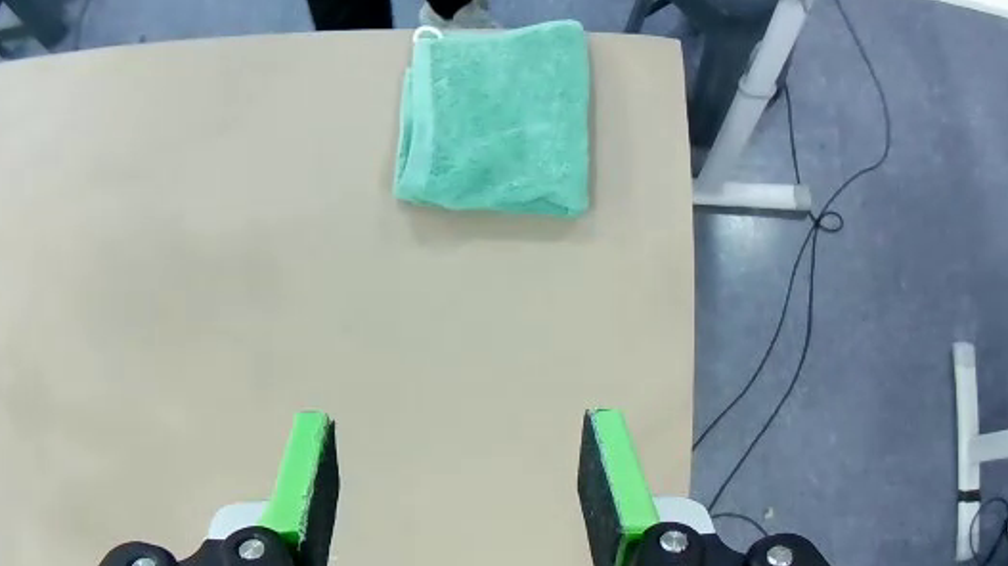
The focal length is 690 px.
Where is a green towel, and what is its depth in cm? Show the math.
Position in the image: (492, 102)
Edges: (399, 115), (587, 118)
Size in the image = sqrt((587 - 399)^2 + (118 - 115)^2) = 188 px
Real size ≈ 16.8 cm
Depth = focal length * real size / size in the image = 690 * 16.8 / 188 = 61.7 cm
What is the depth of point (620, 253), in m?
0.565
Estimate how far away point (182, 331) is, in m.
0.595
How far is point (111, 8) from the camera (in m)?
1.966
